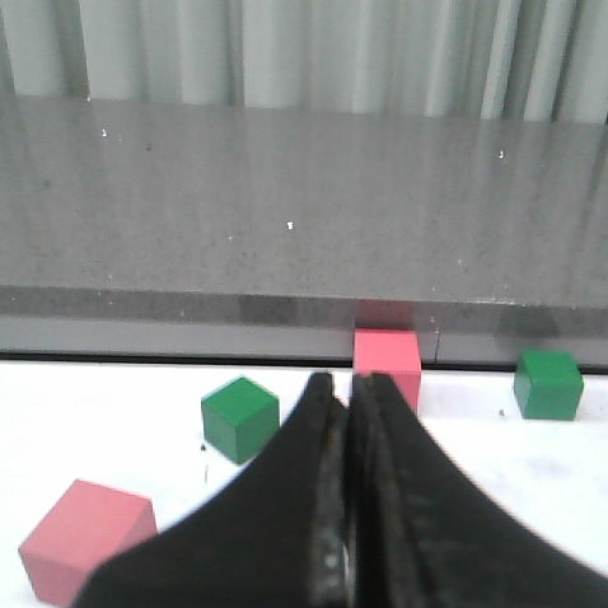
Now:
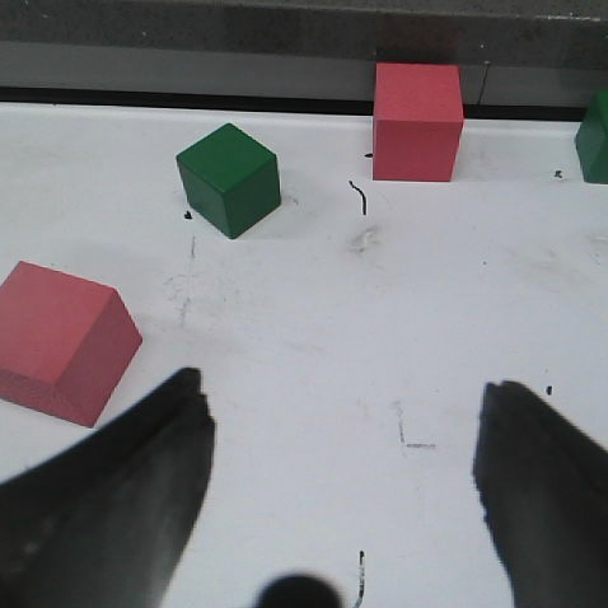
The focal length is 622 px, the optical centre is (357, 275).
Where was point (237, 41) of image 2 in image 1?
[251, 317]
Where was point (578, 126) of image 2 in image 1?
[512, 376]
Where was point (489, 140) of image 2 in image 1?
[444, 387]
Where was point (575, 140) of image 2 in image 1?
[512, 387]
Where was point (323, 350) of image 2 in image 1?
hidden
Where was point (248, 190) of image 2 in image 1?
[255, 424]
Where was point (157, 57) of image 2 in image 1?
[189, 330]
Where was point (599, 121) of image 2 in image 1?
[526, 372]
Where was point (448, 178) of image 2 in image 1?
hidden
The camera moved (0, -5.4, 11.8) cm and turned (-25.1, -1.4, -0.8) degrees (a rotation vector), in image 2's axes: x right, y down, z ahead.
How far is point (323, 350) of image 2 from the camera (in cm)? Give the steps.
Same point in image 1: hidden, so can't triangulate
Depth ~ 39.0 cm
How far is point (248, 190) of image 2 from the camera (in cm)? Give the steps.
Same point in image 1: (255, 424)
Lens distortion: small
Without the rotation = (255, 424) rotated by (25.1, 1.4, 0.8) degrees = (271, 146)
Shift in y = 146 - 190 = -44 px
Pixels from centre = 146 - 275 = -129 px
Depth = (focal length * move down - pixels from centre * move ahead) / shift = (622 * (-5.4) - (-129) * 11.8) / (-44) = (-3358.8 - (-1522.2)) / (-44) = -1836.6 / (-44) = 41.7 cm
